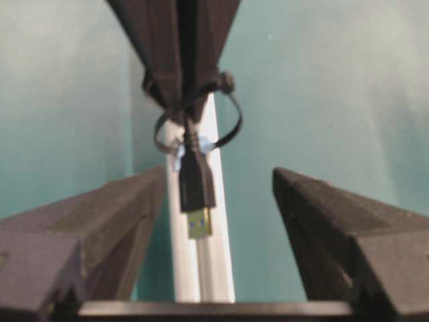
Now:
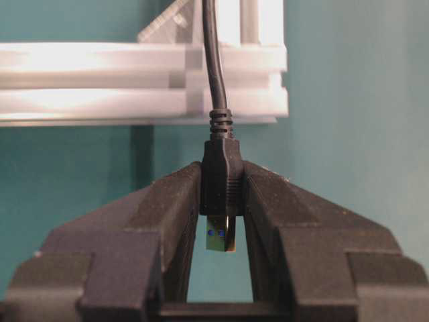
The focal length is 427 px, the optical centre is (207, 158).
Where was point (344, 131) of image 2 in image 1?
out of view
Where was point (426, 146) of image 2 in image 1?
out of view
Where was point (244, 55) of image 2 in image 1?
out of view
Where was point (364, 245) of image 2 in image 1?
on the gripper
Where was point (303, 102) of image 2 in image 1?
out of view
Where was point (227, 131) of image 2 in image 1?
moved
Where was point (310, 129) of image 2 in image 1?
out of view
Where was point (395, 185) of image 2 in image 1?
out of view
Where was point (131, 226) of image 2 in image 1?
on the gripper
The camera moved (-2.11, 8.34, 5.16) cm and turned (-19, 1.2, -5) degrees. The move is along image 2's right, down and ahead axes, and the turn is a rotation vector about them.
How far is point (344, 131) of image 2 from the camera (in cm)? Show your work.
In image 1: out of view, so can't triangulate
Depth by eye ≈ 20.2 cm
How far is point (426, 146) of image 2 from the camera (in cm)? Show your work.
In image 1: out of view, so can't triangulate
Depth by eye ≈ 20.6 cm
